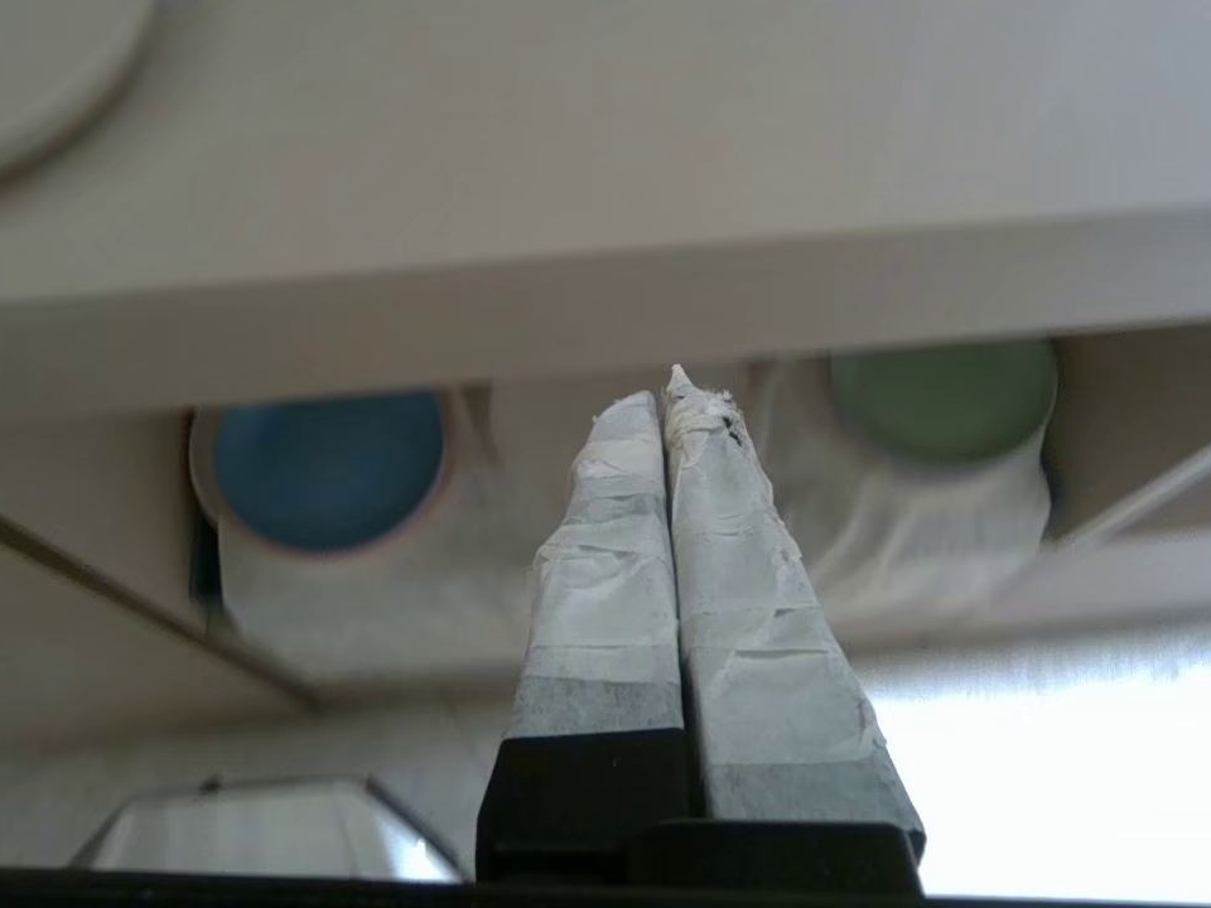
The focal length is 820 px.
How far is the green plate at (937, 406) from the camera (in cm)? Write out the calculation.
Physical size ≈ 17.5 cm
Edge pixels: (841, 414), (1056, 397)
Size in pixels = √((1056 - 841)² + (414 - 397)²) = 216 px
Depth = focal length × physical size / size in pixels = 820 × 17.5 / 216 = 66.4 cm
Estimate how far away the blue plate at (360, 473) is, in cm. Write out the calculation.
Physical size ≈ 18.1 cm
Edge pixels: (218, 486), (440, 466)
Size in pixels = √((440 - 218)² + (486 - 466)²) = 223 px
Depth = focal length × physical size / size in pixels = 820 × 18.1 / 223 = 66.6 cm
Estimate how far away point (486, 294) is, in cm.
29.8
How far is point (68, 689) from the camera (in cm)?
76.2
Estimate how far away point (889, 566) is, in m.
0.711
